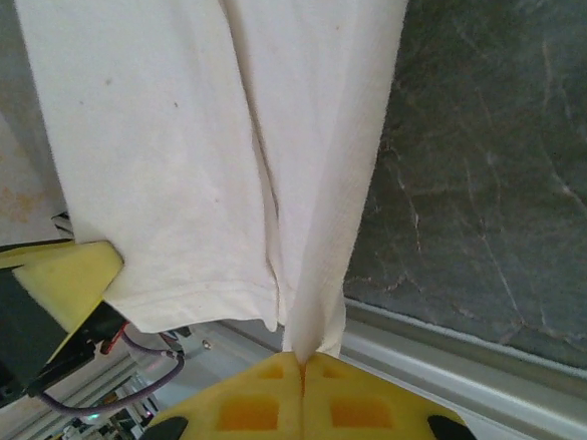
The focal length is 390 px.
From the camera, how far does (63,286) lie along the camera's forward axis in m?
0.17

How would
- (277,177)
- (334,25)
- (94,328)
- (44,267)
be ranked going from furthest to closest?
(94,328), (44,267), (277,177), (334,25)

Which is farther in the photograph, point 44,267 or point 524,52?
point 44,267

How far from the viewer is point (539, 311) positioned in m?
0.11

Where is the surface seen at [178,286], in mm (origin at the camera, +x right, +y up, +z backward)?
(-56, -32, -190)

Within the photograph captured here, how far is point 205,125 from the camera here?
0.516 feet

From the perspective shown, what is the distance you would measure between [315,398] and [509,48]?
0.08m

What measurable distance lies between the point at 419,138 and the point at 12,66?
1.416 ft

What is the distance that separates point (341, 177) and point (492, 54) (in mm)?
44

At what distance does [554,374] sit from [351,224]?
7.9cm

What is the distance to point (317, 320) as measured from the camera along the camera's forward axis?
0.10 meters

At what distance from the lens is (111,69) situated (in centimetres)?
17.2

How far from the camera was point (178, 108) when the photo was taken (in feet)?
0.53

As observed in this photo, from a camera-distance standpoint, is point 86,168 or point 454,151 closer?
point 454,151

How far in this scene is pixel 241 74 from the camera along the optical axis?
0.449 feet

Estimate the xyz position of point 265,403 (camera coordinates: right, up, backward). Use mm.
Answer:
(-5, -33, -71)

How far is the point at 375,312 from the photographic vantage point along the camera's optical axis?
16.2 centimetres

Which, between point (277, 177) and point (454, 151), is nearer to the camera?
point (454, 151)

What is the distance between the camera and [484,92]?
0.305 feet

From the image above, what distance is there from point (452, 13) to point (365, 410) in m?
0.09

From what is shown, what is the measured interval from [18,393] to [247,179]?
137 millimetres

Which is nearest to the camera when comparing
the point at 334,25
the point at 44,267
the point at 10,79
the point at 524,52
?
the point at 524,52

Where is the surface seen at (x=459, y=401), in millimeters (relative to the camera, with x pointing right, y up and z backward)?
(64, -70, -148)
